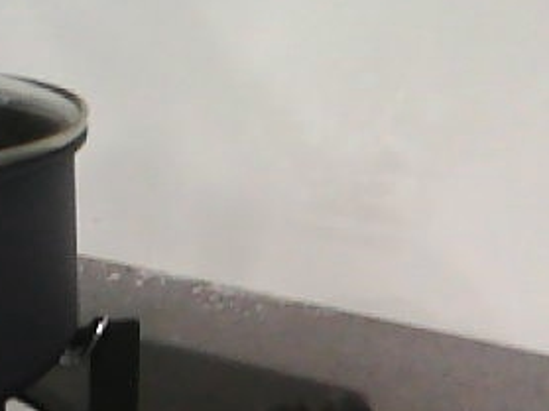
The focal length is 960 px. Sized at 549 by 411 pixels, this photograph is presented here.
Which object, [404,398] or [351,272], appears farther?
[351,272]

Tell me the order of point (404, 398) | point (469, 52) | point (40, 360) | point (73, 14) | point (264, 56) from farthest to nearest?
point (73, 14), point (264, 56), point (469, 52), point (404, 398), point (40, 360)

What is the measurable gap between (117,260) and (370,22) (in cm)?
24.1

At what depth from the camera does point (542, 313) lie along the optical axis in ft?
1.753

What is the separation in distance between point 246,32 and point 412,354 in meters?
0.211

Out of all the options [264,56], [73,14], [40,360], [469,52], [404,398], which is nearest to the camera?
[40,360]

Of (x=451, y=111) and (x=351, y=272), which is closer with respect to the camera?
(x=451, y=111)

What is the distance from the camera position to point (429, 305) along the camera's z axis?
0.564m

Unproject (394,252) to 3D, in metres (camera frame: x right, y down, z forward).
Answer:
(0.071, 0.028, 0.565)

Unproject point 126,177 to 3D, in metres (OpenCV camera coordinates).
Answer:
(-0.096, -0.018, 0.635)

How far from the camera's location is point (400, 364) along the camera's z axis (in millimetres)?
505

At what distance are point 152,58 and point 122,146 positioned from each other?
6.4 centimetres

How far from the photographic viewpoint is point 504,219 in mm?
531

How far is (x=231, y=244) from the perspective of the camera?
2.016ft

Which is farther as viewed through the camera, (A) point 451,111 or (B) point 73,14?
(B) point 73,14

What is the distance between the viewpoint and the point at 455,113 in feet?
1.733

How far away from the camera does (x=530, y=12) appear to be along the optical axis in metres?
0.497

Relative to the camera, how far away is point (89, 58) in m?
0.623

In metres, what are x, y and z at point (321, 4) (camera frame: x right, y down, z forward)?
(0.027, -0.114, 0.546)

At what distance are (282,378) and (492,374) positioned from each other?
0.363 feet

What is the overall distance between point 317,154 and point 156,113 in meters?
0.111

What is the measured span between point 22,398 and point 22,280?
0.377ft

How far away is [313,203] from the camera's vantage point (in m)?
0.581
